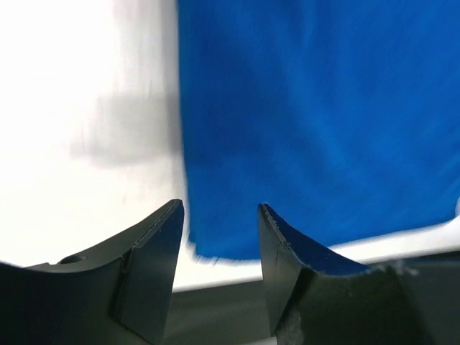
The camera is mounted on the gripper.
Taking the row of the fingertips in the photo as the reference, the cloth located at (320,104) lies above it.
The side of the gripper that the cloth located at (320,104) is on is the right.
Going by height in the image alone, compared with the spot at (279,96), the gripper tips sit lower.
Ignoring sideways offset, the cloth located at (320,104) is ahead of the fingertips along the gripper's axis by 7.7 centimeters.
